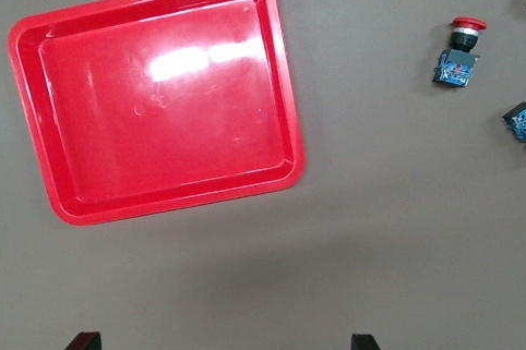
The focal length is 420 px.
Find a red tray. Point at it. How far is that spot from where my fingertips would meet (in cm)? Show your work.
Where the fingertips would meet: pixel (227, 343), depth ≈ 16.4 cm
Red tray: pixel (158, 97), depth ≈ 54.2 cm
Ahead = object depth − fingertip depth = 54.2 − 16.4 = 37.8 cm
Right of the fingertips ≈ -11.2 cm
Down from the fingertips ≈ -17.2 cm
Distance = √(ahead² + right² + down²) = √(37.8² + (-11.2)² + (-17.2)²) = 43.0 cm
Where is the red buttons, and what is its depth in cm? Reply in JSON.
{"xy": [458, 52], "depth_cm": 49.6}
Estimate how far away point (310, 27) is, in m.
0.52
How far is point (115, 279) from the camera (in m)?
0.59
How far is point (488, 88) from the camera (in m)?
0.53
